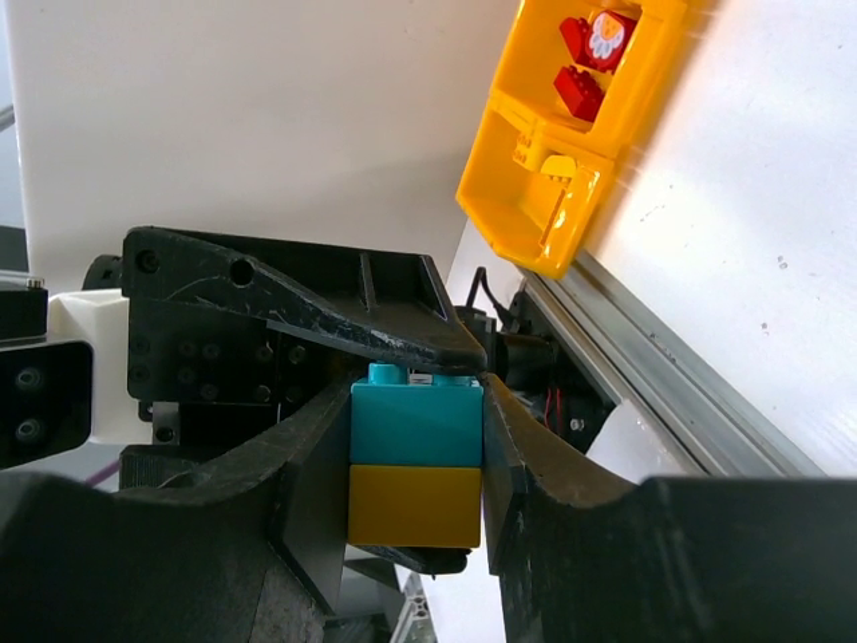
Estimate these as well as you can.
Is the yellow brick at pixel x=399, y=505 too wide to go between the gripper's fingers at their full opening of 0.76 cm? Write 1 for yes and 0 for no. 1
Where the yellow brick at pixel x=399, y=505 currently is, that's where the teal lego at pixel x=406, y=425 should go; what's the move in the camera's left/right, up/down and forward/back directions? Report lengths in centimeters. left 0.2 cm / down 1.9 cm / back 0.1 cm
